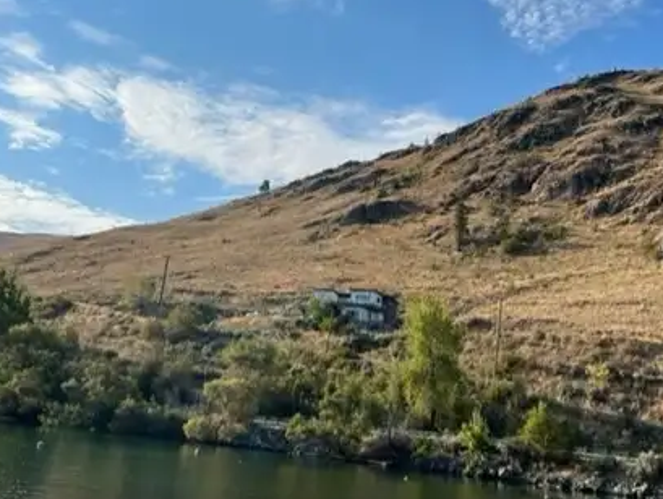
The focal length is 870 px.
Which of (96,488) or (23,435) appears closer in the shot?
(96,488)

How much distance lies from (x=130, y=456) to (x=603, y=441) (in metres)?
41.0

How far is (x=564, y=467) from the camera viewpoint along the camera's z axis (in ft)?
239

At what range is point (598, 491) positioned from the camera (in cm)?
6755

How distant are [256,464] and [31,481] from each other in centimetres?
2243

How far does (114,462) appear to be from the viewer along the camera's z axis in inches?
2601

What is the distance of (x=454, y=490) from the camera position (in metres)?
64.9

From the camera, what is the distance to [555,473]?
2797 inches

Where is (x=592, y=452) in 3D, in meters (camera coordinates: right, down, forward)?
(22.60, 17.62, 74.61)

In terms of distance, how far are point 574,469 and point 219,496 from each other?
33.0 m

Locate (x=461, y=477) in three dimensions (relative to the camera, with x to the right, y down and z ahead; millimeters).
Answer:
(11030, 19307, 73872)

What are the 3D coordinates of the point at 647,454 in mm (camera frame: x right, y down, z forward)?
(25618, 16631, 69564)

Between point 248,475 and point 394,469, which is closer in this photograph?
point 248,475

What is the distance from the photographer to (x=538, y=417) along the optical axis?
250ft

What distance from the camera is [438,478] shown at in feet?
235

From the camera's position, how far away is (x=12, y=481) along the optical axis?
53405mm

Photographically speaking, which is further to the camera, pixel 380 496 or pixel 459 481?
pixel 459 481

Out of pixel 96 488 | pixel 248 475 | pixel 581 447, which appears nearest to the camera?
pixel 96 488

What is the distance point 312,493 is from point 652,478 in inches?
1128

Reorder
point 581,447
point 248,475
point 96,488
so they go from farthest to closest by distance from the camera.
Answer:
point 581,447 → point 248,475 → point 96,488

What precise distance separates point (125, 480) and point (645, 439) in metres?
45.3

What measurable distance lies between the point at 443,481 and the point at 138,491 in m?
26.7

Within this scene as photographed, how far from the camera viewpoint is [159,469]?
64.4 m
